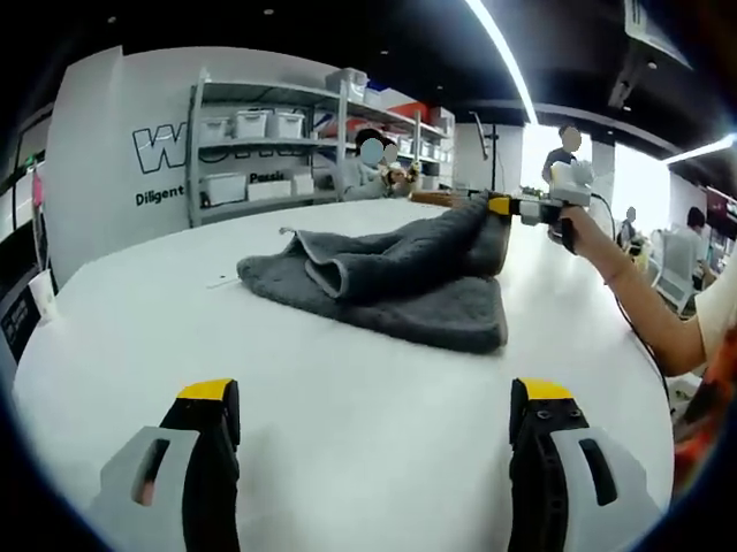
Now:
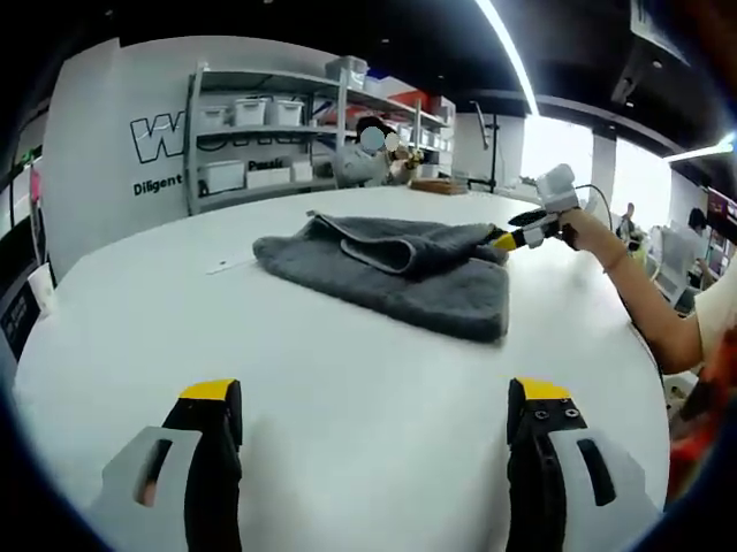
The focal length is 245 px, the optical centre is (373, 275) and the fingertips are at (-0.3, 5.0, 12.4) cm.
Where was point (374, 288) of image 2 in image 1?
[367, 306]
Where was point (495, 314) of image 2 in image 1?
[494, 325]
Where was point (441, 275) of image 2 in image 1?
[436, 288]
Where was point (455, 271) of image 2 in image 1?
[450, 284]
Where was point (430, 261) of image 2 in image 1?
[419, 275]
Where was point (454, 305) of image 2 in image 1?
[450, 318]
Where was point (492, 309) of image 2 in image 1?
[489, 319]
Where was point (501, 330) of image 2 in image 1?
[500, 340]
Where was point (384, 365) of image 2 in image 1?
[380, 382]
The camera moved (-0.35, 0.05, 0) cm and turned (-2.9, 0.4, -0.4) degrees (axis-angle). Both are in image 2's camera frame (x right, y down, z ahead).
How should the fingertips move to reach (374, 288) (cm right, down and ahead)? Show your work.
Match in image 1: (367, 306)
Lens distortion: small
Without the rotation = (367, 306) rotated by (2.9, -0.4, 0.4) degrees = (365, 293)
Shift in x = 365 - 374 = -9 px, too small to triangulate
Depth ≈ 25.2 cm
Right of the camera ≈ 0.2 cm
Down from the camera ≈ 1.2 cm
From the fingertips = (right, down, depth) - fingertips = (0.2, 1.2, 25.2) - (-0.3, 5.0, 12.4) = (0.5, -3.8, 12.8) cm
Between the fingers? no
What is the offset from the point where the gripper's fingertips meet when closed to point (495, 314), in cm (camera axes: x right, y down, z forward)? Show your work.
Match in image 1: (494, 325)
Lens distortion: small
Without the rotation = (494, 325) rotated by (2.9, -0.4, 0.4) degrees = (490, 313)
Shift in x = 490 - 495 = -5 px, too small to triangulate
Depth ≈ 20.0 cm
Right of the camera ≈ 11.0 cm
Down from the camera ≈ 3.5 cm
From the fingertips = (right, down, depth) - fingertips = (11.0, 3.5, 20.0) - (-0.3, 5.0, 12.4) = (11.3, -1.5, 7.6) cm
Between the fingers? no
